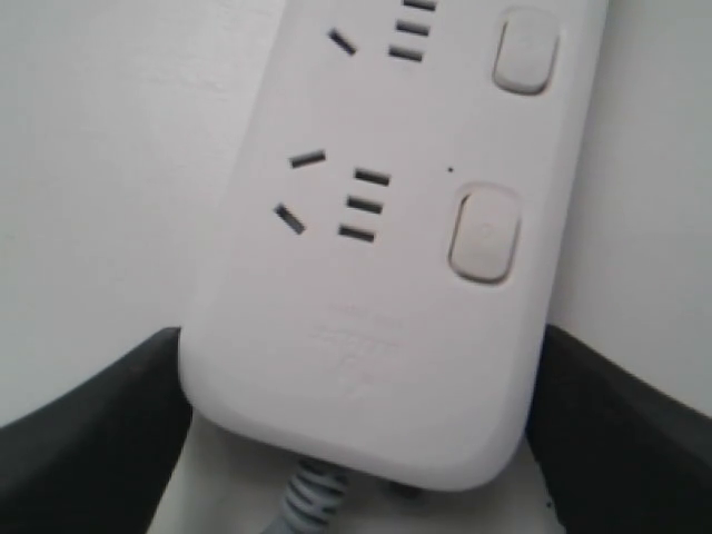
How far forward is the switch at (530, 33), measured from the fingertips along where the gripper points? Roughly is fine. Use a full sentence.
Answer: Along the tool axis, the switch at (530, 33) sits beyond the tool tip by 3 cm.
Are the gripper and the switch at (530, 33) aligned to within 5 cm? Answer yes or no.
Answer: No
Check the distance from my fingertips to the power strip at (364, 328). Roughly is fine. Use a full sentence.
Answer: The distance separating the power strip at (364, 328) from the fingertips is 2 cm.
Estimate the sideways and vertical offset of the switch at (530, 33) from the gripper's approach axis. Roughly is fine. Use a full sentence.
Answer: The in-plane displacement from the gripper axis to the switch at (530, 33) amounts to 4 cm right and 7 cm up.
